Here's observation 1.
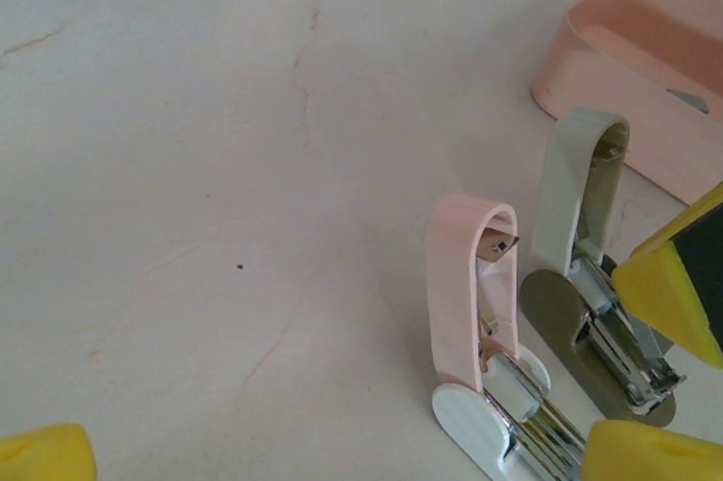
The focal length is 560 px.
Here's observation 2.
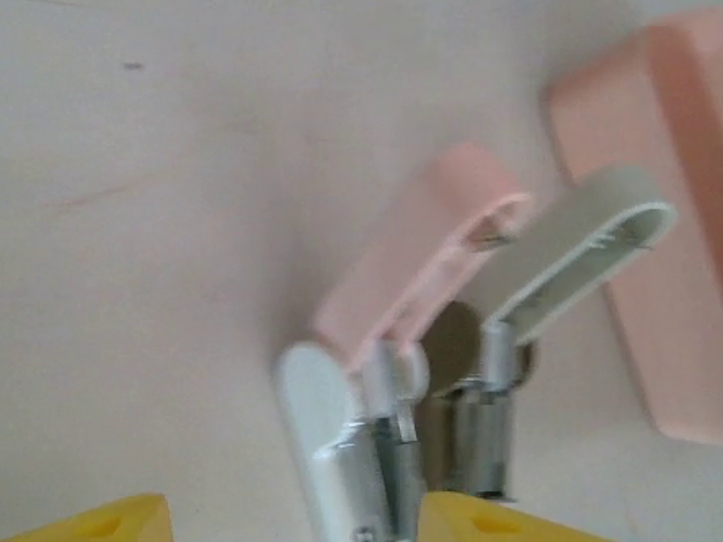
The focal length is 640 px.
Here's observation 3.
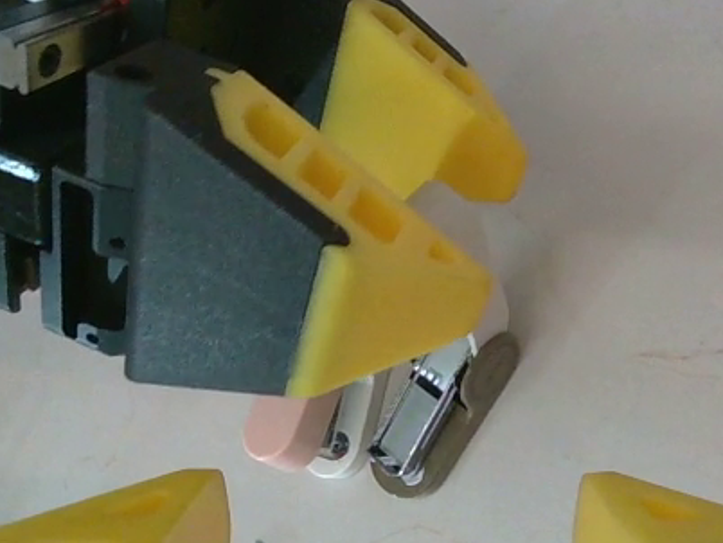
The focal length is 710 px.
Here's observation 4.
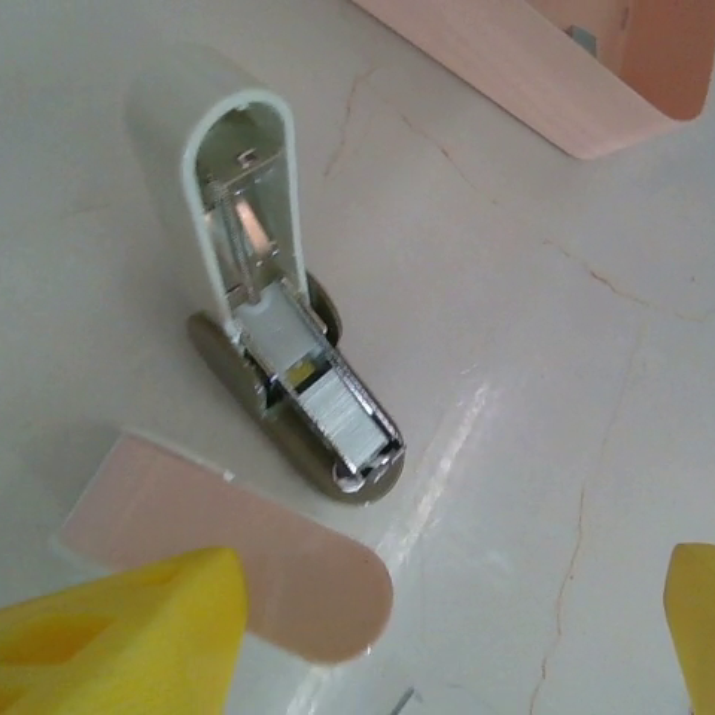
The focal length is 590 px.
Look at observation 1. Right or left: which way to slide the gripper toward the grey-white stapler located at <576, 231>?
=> right
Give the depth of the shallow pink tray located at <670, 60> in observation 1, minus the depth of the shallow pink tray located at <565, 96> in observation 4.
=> 15.1 cm
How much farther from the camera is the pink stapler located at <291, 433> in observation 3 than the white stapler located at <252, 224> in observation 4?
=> 10.4 cm
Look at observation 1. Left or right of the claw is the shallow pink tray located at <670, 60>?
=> right
